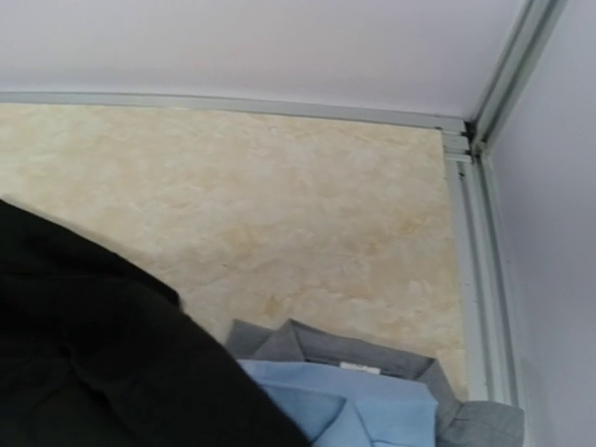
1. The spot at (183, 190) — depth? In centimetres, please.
about 48.8 cm
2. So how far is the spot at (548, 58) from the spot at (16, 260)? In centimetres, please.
about 55.7 cm
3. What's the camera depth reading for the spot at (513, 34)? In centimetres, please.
about 46.0 cm
